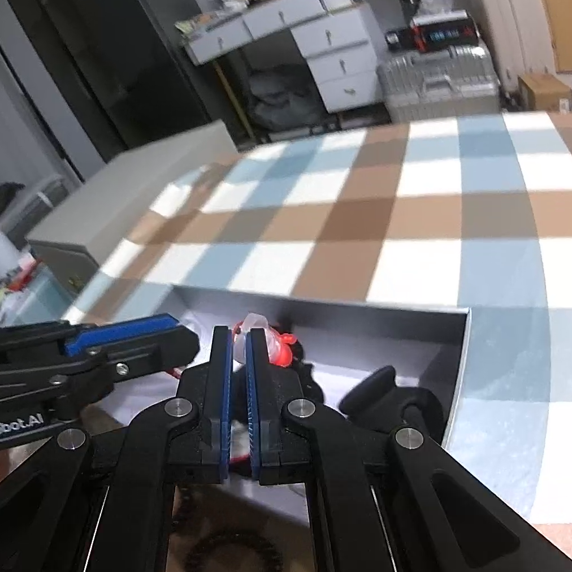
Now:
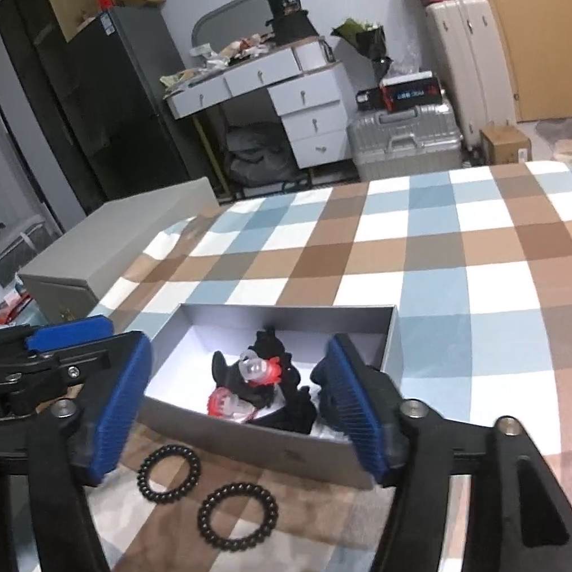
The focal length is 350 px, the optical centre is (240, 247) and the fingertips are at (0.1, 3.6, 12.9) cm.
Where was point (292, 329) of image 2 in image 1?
[317, 326]
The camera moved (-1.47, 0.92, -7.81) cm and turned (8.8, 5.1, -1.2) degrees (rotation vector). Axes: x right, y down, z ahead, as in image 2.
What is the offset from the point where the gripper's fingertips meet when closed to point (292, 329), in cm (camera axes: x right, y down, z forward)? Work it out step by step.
In image 1: (317, 326)
Lens distortion: small
Without the rotation = (317, 326) rotated by (-8.8, -5.1, 1.2) degrees = (285, 385)
Disparity in y = 385 − 329 = 56 px
Pixels from centre = 385 − 247 = 138 px
Depth = (focal length × move down − pixels from centre × move ahead) ÷ disparity = (350 × 0.92 − 138 × (-7.81)) ÷ 56 = (322 − (-1077.78)) ÷ 56 = 1399.78 ÷ 56 = 25.0 cm
Right of the camera ≈ 3.8 cm
Down from the camera ≈ 6.0 cm
From the fingertips = (right, down, depth) − fingertips = (3.8, 6.0, 25.0) − (0.1, 3.6, 12.9) = (3.7, 2.4, 12.1) cm
Between the fingers? no
